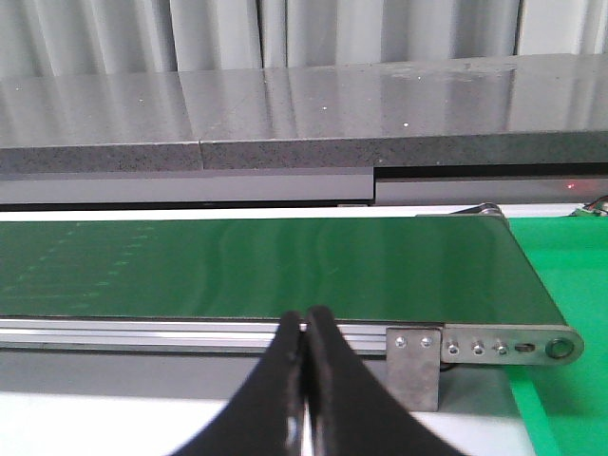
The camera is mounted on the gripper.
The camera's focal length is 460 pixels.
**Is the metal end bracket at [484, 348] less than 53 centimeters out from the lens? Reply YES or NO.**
YES

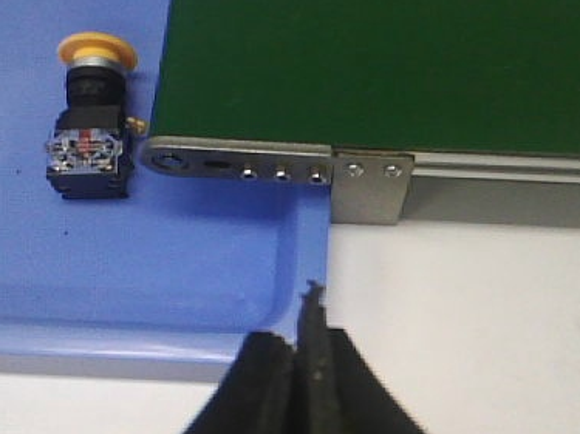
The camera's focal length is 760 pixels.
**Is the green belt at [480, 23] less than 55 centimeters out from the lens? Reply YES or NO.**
YES

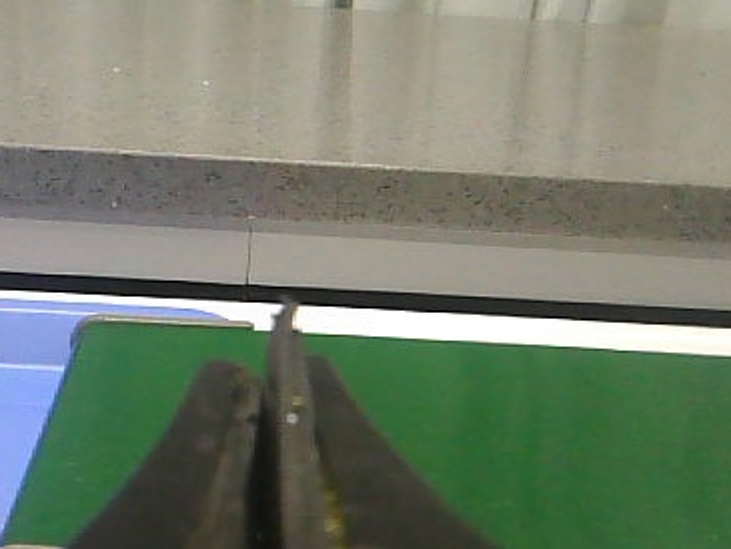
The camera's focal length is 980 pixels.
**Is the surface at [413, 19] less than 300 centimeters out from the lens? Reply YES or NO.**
YES

